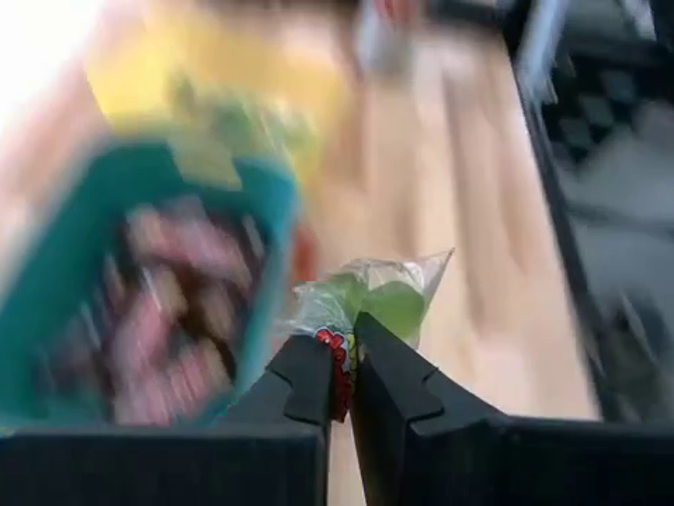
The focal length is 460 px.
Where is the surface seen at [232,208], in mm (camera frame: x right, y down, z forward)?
(-78, -33, 334)

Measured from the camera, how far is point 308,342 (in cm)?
8.5

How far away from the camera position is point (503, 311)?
1.263 ft

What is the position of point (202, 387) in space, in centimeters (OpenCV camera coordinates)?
(-8.0, 8.0, 26.5)

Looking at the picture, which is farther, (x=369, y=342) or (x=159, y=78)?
(x=159, y=78)

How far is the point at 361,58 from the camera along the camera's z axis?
51.3 cm

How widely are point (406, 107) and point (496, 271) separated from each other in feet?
0.68

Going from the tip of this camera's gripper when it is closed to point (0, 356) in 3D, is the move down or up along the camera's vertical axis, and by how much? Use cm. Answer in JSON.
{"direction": "down", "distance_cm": 3.6}

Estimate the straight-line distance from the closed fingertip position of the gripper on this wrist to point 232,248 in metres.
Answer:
0.21

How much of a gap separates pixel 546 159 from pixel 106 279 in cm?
44.7

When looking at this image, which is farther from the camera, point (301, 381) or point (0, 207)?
point (0, 207)

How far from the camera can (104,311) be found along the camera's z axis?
27.4 cm

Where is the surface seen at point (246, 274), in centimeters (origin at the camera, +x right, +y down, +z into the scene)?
(-6.2, 1.5, 30.5)

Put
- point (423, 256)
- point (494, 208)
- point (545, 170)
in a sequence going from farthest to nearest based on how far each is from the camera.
1. point (545, 170)
2. point (494, 208)
3. point (423, 256)

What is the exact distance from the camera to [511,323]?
38.0 centimetres

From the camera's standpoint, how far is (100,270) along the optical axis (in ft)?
0.95

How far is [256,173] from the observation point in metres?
0.32

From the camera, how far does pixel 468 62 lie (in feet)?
1.88

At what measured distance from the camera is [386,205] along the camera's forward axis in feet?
1.38

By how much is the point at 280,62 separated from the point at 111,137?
194 mm

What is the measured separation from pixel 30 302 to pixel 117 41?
1.092ft

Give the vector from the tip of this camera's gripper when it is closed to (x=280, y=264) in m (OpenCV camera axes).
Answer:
(-0.040, -0.012, 0.203)

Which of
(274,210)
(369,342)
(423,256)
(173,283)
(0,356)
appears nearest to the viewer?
(369,342)

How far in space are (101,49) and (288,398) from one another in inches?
19.97

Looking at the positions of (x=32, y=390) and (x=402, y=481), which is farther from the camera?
(x=32, y=390)

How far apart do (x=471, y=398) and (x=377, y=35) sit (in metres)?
0.48

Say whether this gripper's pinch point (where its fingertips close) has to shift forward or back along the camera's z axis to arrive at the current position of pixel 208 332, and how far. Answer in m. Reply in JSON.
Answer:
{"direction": "forward", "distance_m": 0.178}
